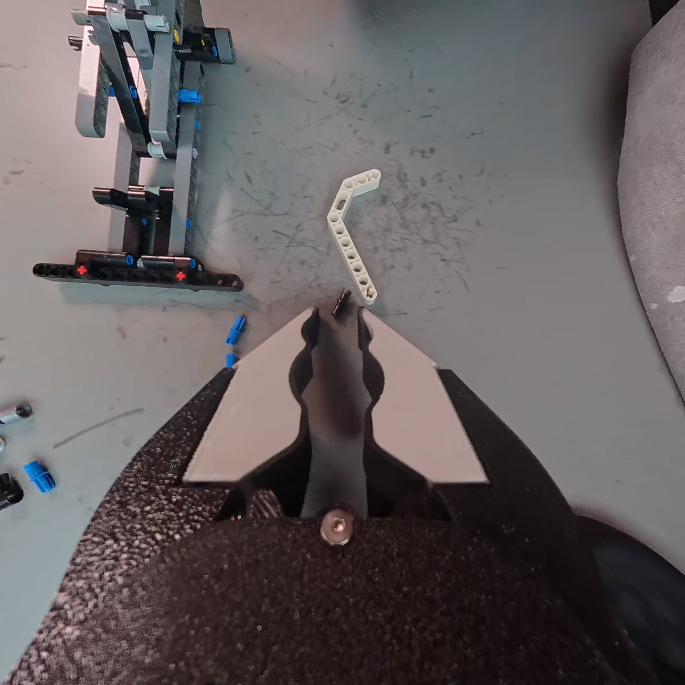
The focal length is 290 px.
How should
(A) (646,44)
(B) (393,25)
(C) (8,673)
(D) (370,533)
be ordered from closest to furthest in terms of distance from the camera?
1. (D) (370,533)
2. (C) (8,673)
3. (A) (646,44)
4. (B) (393,25)

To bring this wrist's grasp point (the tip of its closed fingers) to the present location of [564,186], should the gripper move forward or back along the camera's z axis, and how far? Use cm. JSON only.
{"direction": "forward", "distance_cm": 2.2}

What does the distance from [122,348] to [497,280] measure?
20.8cm

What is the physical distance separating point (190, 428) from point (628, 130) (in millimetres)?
267

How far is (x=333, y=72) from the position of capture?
18.5 centimetres

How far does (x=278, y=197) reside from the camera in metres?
0.169

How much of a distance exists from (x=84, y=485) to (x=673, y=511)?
0.288 m

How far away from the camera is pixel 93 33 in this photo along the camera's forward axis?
133 millimetres

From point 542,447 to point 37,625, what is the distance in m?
0.248

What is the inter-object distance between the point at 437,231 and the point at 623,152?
0.119 meters

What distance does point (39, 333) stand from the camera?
0.495 feet

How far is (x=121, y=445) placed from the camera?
0.142 metres

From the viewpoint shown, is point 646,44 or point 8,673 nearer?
point 8,673

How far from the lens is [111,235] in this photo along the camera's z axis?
0.151 m

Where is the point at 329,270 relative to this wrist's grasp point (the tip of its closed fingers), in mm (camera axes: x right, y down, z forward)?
(-7, -26, 10)

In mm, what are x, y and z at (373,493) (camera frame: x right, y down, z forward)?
(15, 74, 141)

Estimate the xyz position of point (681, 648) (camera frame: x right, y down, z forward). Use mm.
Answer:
(134, 121, 114)

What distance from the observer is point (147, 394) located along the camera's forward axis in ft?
0.483

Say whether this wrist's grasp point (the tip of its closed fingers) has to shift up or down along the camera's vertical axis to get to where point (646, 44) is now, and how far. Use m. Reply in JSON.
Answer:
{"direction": "up", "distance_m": 0.154}

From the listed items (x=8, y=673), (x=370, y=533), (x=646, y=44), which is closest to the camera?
(x=370, y=533)

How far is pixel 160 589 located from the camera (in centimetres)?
4.4

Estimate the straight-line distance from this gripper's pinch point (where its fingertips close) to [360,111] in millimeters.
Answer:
134

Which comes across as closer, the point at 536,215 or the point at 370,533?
the point at 370,533

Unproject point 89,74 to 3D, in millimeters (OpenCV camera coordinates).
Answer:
(-115, -122, 131)

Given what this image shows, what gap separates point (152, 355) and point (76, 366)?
0.125 ft

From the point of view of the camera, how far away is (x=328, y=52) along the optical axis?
18.8 centimetres
